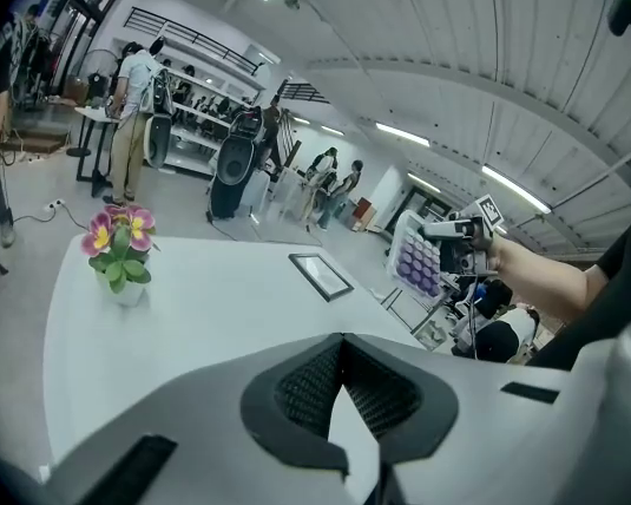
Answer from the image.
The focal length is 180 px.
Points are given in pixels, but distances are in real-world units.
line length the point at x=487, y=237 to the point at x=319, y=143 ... 5.41 metres
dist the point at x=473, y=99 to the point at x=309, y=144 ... 4.31 metres
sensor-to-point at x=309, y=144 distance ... 4.75 metres
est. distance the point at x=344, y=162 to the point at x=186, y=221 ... 4.18 metres
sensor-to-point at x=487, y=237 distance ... 0.24 metres
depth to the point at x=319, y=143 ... 4.64 metres
